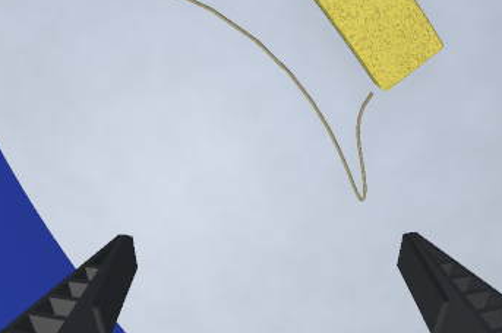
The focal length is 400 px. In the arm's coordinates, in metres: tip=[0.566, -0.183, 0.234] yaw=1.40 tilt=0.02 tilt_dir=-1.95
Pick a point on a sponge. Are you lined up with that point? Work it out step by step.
Sponge: pixel (378, 18)
Where the gripper would land: (265, 92)
Error right in the image ≈ 0.097 m
Error up in the image ≈ 0.073 m
Image right, in the arm's axes = (cos(yaw), sin(yaw)) = (cos(1.40), sin(1.40)) = (0.170, 0.985)
Image up, in the arm's axes = (-sin(yaw), cos(yaw)) = (-0.985, 0.170)
Move = error right × image right + error up × image up = 0.097 × (0.170, 0.985) + 0.073 × (-0.985, 0.170) = (-0.055, 0.108) m
Goal = tip + move = (0.566, -0.183) + (-0.055, 0.108) = (0.511, -0.075) m
Distance to move = √((-0.055)² + 0.108²) = 0.121 m
Lined up (within 0.02 m)? 0.121 ≥ 0.02, so no
